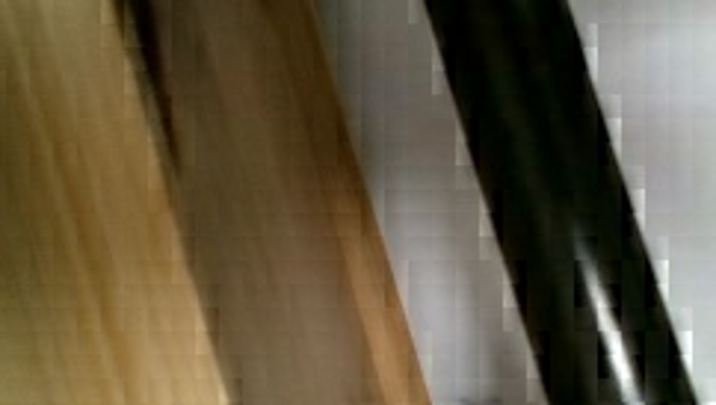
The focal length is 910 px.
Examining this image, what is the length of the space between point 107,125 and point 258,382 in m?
0.04

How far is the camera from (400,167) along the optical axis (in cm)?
22.5

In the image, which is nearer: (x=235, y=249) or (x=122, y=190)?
(x=122, y=190)

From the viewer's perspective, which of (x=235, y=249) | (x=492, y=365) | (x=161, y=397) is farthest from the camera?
(x=492, y=365)

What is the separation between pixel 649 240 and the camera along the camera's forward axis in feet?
0.70

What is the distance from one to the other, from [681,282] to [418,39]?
0.286 feet

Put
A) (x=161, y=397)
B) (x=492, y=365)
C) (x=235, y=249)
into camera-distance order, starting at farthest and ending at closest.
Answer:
(x=492, y=365)
(x=235, y=249)
(x=161, y=397)

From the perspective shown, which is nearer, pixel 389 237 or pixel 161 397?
pixel 161 397

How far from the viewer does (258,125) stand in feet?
0.53

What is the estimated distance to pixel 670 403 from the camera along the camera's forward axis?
127mm

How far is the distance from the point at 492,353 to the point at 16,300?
0.454ft

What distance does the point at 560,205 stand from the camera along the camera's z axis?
0.13m

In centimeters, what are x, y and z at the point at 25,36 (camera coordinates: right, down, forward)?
(-3.7, -1.8, 10.5)

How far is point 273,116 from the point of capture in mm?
172

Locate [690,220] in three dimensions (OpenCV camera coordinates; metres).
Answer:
(0.079, 0.004, 0.212)

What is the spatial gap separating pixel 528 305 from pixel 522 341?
90mm

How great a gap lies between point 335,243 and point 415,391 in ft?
0.15

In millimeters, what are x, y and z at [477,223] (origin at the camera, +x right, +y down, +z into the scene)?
(29, 5, 222)

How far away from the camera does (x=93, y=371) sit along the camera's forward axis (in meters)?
0.10

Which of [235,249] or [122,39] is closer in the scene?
[122,39]

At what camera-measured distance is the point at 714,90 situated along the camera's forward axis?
0.21 meters

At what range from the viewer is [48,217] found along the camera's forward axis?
103mm
